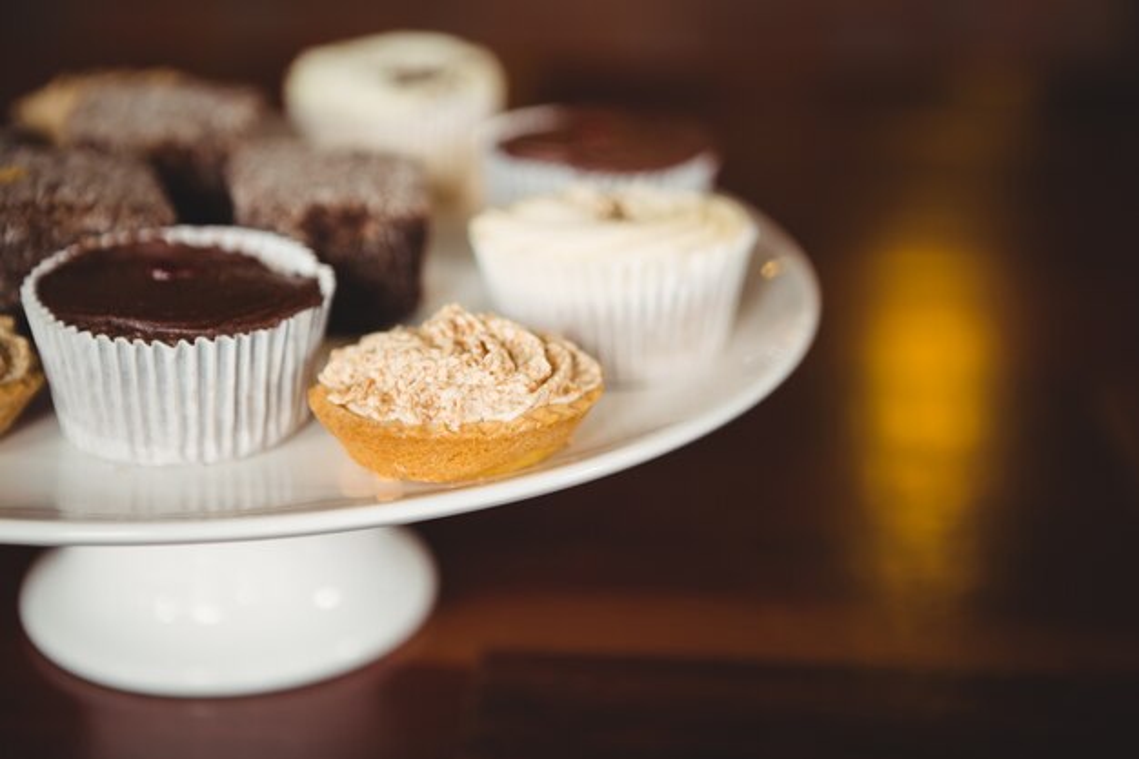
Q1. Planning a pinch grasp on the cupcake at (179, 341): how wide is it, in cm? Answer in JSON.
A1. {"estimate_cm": 6.4}

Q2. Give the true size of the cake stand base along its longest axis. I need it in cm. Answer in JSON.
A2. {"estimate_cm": 9.8}

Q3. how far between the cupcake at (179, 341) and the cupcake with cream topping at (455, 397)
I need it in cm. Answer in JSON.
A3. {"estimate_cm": 6.3}

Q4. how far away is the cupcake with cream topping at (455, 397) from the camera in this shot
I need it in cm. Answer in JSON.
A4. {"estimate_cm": 50.8}

